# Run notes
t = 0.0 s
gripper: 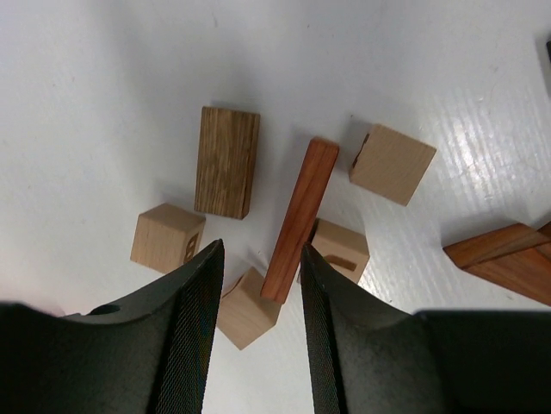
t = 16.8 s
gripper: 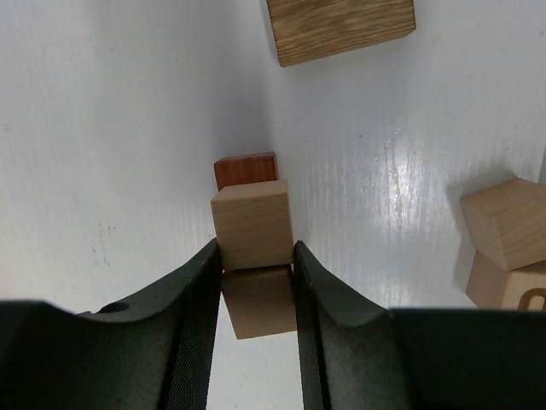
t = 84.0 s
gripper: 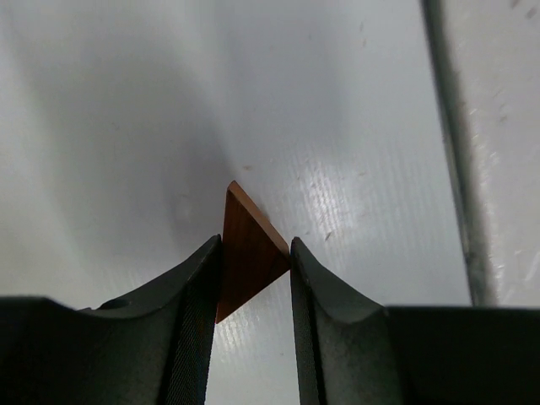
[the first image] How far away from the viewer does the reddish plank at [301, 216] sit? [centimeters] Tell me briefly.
16.9cm from the camera.
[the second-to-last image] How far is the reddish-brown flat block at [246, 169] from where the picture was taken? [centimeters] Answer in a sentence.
It's about 16.0cm away.
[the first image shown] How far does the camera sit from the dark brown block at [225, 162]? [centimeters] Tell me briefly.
18.3cm, roughly.
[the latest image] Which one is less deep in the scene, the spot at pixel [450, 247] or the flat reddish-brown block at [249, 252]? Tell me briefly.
the flat reddish-brown block at [249, 252]
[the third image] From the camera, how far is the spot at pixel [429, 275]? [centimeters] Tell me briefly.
19.5cm, roughly.
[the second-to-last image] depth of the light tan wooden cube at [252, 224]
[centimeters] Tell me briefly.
Around 12.8cm.
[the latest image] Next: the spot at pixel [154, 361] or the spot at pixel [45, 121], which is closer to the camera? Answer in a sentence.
The nearer one is the spot at pixel [154, 361].
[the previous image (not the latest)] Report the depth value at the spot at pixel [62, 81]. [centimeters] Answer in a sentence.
Its depth is about 16.8cm.
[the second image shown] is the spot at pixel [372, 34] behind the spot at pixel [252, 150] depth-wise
No.
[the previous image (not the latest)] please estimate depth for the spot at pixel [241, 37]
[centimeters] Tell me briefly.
Roughly 15.6cm.
